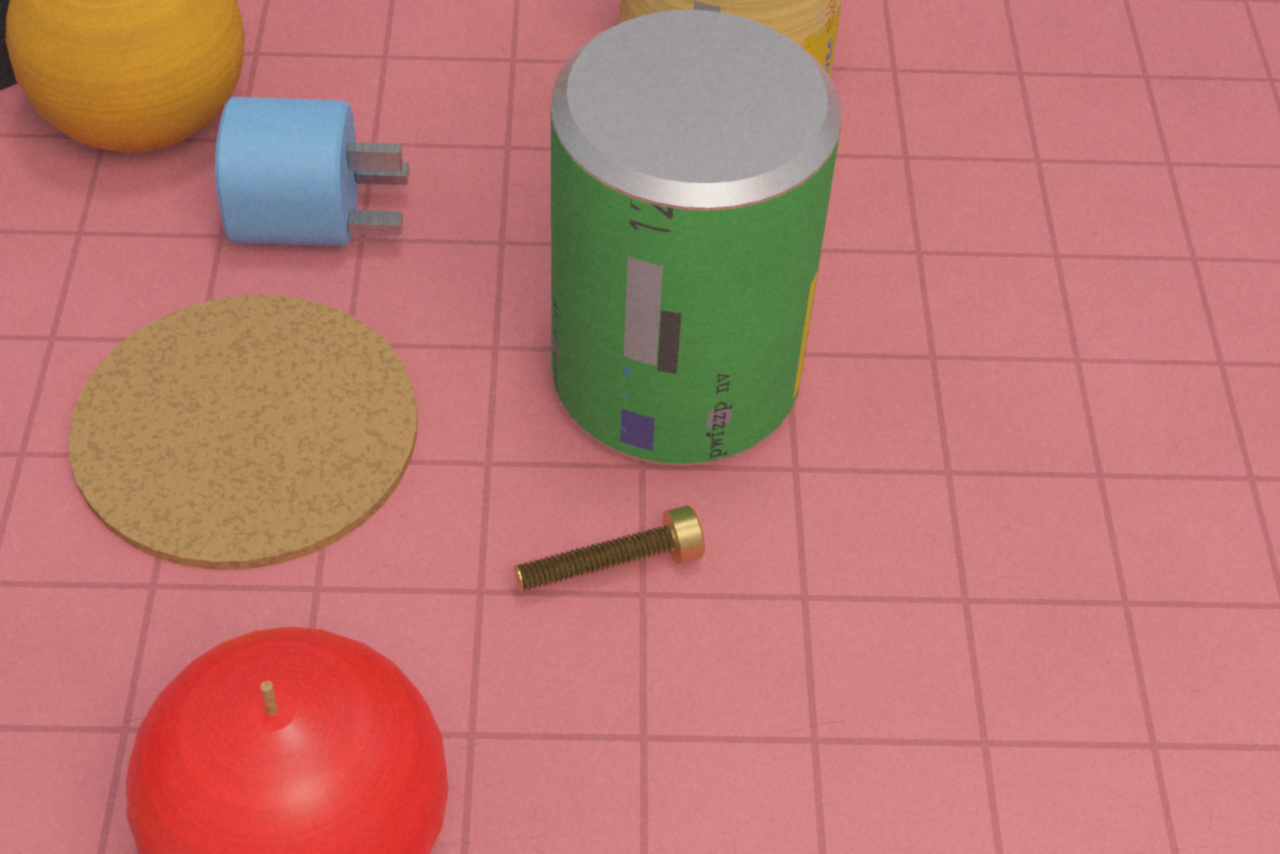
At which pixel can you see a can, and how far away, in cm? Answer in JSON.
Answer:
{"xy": [686, 231], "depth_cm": 45.8}

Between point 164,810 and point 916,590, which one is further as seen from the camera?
point 916,590

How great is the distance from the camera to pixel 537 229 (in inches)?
23.37

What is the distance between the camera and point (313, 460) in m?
0.527

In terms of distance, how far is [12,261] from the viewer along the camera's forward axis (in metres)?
0.577

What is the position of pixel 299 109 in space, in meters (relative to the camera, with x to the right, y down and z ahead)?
(-0.103, -0.096, 0.563)

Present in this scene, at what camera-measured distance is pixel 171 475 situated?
52.2cm

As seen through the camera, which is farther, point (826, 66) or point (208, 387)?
point (826, 66)

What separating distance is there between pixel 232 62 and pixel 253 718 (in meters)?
0.260

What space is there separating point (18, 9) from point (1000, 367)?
31.7 cm

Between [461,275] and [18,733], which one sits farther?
[461,275]

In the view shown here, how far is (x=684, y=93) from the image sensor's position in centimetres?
47.1

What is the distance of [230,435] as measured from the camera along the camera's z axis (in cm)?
53.2

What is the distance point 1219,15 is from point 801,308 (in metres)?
0.264

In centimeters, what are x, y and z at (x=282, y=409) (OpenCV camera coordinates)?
(-10.3, -0.5, 53.9)

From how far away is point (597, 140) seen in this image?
459mm

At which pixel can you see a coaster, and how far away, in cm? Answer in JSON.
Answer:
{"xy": [243, 432], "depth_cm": 53.3}

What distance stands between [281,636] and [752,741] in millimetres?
128

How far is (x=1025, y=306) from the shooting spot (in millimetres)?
580
